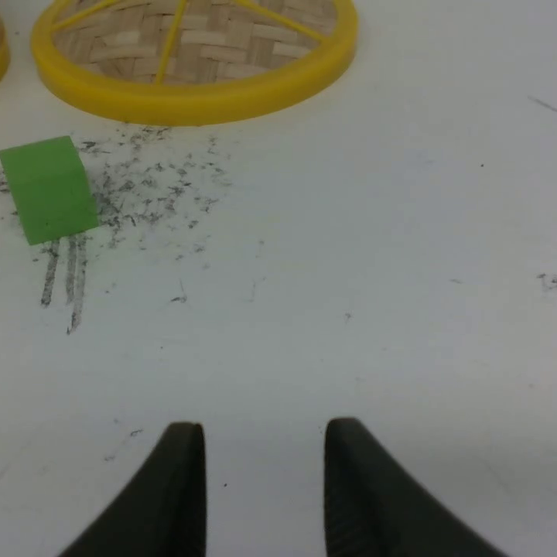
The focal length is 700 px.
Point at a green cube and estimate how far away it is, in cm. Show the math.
Pixel: (44, 169)
Opposite edges: (35, 142), (64, 236)
Size in pixels = √((64 - 35)² + (236 - 142)²) = 98 px
True size ≈ 4.7 cm
Distance = focal length × true size / size in pixels = 700 × 4.7 / 98 = 33.6 cm
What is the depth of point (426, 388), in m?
0.266
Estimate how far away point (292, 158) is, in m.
0.384
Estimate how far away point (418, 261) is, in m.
0.318
